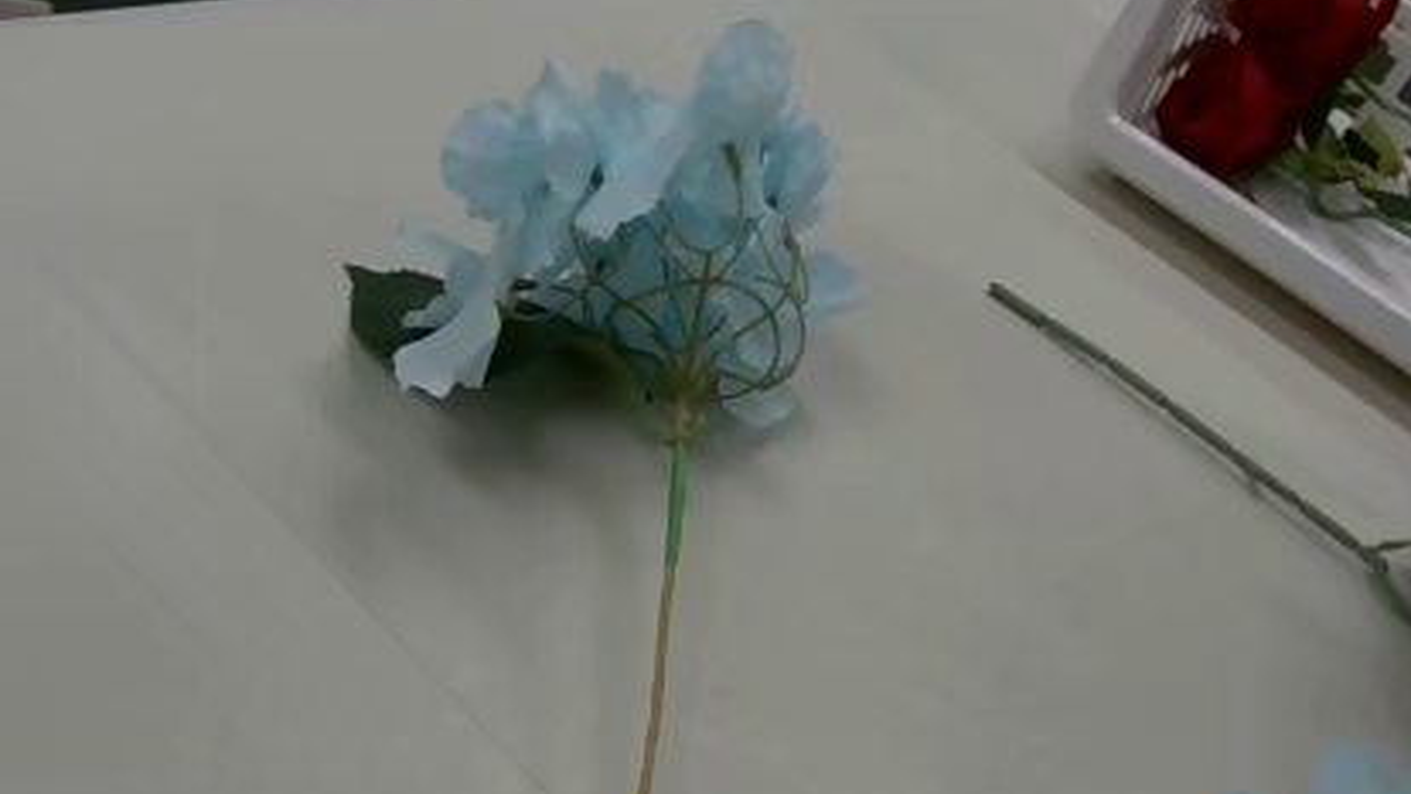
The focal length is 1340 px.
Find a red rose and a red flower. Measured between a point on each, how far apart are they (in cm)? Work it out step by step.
Red rose: pixel (1225, 110), depth ≈ 72.3 cm
Red flower: pixel (1320, 11), depth ≈ 73.2 cm
Offset across the image ≈ 8.0 cm
Depth offset = 73.2 − 72.3 = 0.9 cm
Distance = √(offset across the image² + depth offset²) = √(8.0² + 0.9²) = 8.1 cm
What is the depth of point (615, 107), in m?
0.366
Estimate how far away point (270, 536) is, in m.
0.351
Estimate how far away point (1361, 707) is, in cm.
47.9
